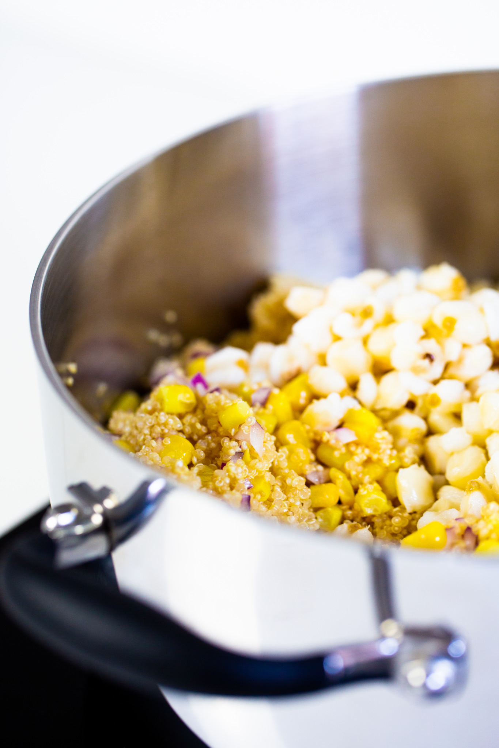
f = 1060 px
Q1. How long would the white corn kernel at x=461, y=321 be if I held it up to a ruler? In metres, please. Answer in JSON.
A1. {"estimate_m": 0.016}

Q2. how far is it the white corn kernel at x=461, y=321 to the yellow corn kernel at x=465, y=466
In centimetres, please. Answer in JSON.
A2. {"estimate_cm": 4.4}

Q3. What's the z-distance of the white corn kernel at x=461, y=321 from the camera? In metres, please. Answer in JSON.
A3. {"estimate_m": 0.284}

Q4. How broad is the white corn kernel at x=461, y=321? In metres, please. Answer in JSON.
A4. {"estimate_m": 0.011}

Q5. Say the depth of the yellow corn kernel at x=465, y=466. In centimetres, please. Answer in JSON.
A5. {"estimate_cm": 25.9}

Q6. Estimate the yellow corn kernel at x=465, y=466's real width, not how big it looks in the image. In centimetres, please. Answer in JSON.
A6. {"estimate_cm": 1.1}

